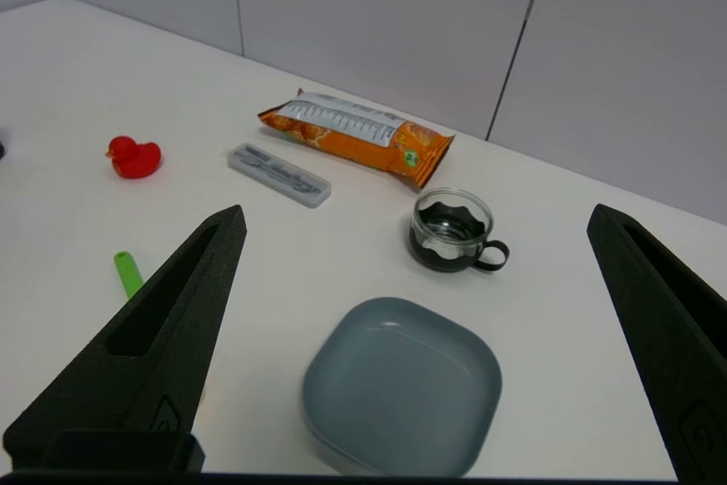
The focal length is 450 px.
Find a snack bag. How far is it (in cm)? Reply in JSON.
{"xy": [356, 133], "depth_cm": 51.1}
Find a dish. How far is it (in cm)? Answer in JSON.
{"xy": [408, 436], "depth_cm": 31.7}
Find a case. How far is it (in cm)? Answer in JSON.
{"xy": [278, 176], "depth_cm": 49.1}
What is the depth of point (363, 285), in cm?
41.3
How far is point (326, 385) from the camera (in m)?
0.335
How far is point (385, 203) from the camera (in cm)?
49.6
